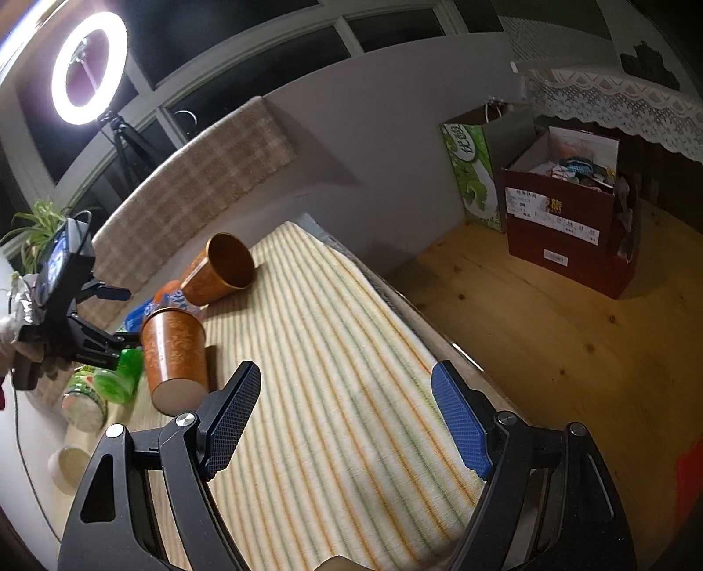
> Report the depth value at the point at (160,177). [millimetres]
298
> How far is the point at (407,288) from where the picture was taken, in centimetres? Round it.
52
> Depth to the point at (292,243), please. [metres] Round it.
0.31
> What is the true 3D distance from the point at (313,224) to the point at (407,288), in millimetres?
261
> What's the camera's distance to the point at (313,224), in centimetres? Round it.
33
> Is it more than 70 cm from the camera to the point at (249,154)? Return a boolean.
false
